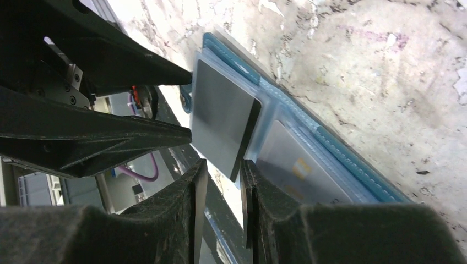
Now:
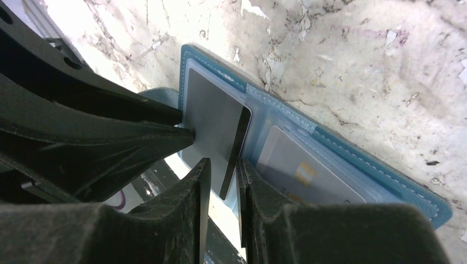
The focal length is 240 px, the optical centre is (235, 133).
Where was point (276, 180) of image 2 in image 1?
[278, 171]
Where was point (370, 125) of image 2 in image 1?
[367, 128]
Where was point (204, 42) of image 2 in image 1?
[227, 33]
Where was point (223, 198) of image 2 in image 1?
[233, 181]
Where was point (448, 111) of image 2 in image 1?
[441, 121]
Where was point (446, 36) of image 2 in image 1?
[444, 43]
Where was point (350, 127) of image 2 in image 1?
[348, 128]
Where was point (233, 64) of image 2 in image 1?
[250, 57]
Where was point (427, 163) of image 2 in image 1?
[417, 172]
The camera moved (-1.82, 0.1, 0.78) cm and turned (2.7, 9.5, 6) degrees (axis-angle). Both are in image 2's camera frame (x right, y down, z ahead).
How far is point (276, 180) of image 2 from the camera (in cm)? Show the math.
Match in image 1: (278, 171)
Lens distortion: small
Without the rotation = (278, 171) rotated by (-2.7, -9.5, -6) degrees = (242, 179)
Parallax in x = 242 - 276 = -34 px
Pixels from centre = 242 - 235 = 7 px
Depth = (focal length × move right - pixels from centre × move ahead) / parallax = (240 × (-1.82) - 7 × 0.78) / (-34) = (-436.8 - 5.46) / (-34) = -442.26 / (-34) = 13.0 cm
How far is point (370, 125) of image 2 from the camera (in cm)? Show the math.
Match in image 1: (367, 128)
Lens distortion: small
Without the rotation = (367, 128) rotated by (-2.7, -9.5, -6) degrees = (318, 128)
Parallax in x = 318 - 370 = -52 px
Pixels from centre = 318 - 235 = 83 px
Depth = (focal length × move right - pixels from centre × move ahead) / parallax = (240 × (-1.82) - 83 × 0.78) / (-52) = (-436.8 - 64.74) / (-52) = -501.54 / (-52) = 9.6 cm
